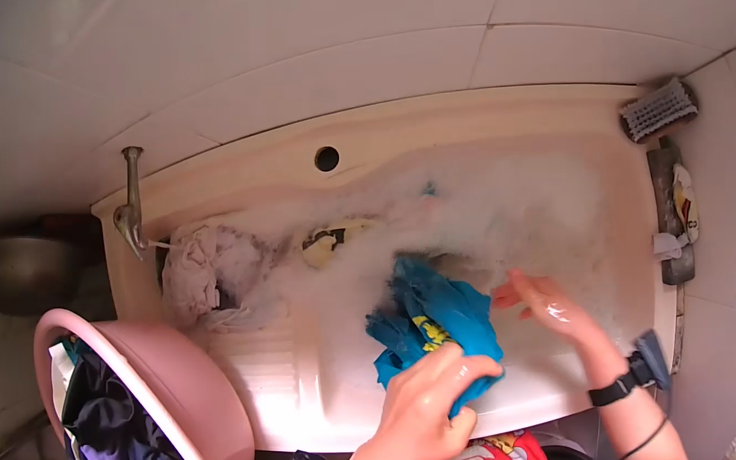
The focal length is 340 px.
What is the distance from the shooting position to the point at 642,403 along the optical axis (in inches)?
9.21

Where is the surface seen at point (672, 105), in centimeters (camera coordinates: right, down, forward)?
(38.2, -17.4, 28.1)

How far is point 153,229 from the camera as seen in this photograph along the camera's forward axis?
0.586 meters

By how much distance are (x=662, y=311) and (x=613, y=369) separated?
22.2 centimetres

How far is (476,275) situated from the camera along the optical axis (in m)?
0.526

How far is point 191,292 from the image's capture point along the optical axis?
20.70 inches

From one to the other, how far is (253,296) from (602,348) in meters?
0.533

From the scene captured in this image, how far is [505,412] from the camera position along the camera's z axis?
42.6cm

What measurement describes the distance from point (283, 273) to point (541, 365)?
46.2 centimetres

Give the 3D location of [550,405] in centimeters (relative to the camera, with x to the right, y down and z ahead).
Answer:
(26.9, 26.8, 40.7)

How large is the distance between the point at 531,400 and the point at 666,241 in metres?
0.314

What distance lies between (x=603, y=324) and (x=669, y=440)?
291mm

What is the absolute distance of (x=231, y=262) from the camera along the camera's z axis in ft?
1.821

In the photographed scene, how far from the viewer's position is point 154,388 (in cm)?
29.4

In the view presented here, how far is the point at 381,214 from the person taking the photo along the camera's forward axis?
1.725ft

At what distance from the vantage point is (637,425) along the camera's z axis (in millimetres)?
232

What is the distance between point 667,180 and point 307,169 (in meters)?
0.516

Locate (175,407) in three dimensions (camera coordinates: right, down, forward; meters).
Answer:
(-0.228, 0.191, 0.299)
